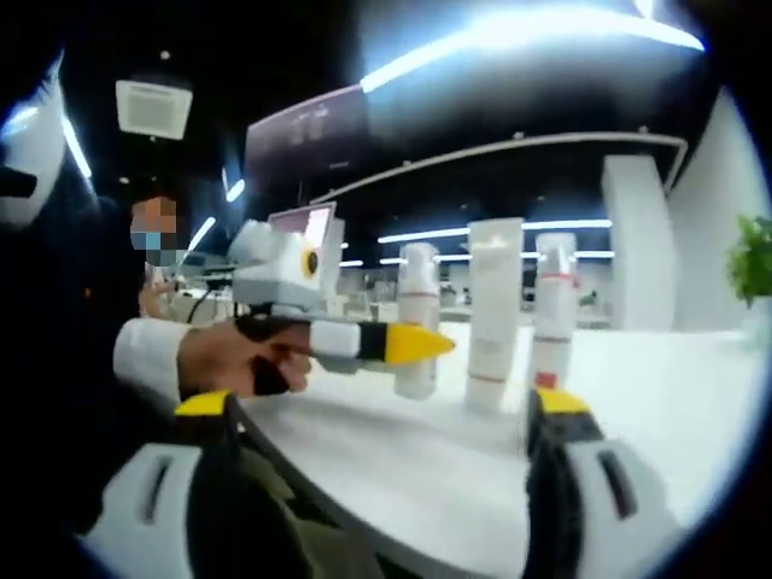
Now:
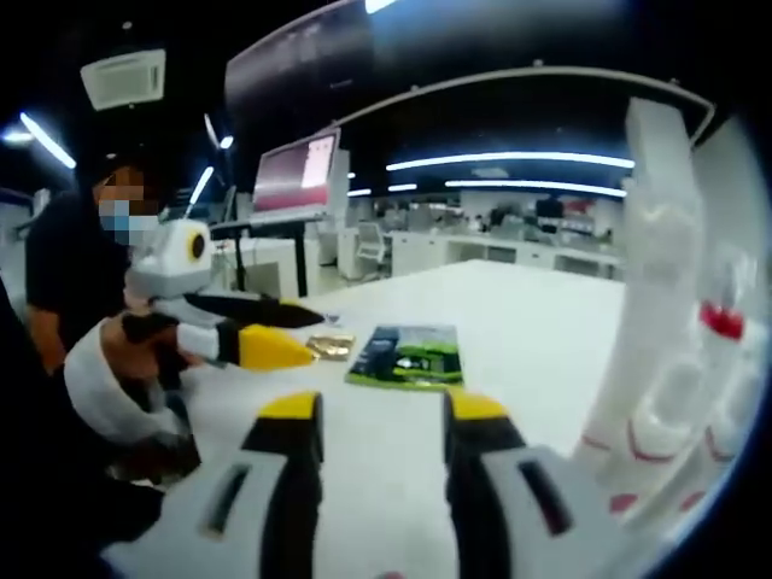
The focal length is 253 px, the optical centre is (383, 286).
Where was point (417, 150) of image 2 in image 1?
[408, 224]
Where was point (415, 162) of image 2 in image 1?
[405, 235]
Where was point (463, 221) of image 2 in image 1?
[451, 294]
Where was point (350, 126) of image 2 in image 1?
[345, 197]
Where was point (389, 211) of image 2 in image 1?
[378, 283]
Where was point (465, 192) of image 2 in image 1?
[452, 266]
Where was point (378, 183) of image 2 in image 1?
[369, 256]
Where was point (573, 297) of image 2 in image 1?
[525, 338]
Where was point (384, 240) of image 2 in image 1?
[370, 309]
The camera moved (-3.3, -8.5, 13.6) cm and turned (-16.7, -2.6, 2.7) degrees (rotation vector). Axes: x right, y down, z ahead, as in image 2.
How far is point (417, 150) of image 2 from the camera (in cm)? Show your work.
Same point in image 1: (408, 224)
Lens distortion: too large to triangulate
Estimated depth ≈ 430.2 cm
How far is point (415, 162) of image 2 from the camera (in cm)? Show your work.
Same point in image 1: (405, 235)
Lens distortion: too large to triangulate
Estimated depth ≈ 447.2 cm
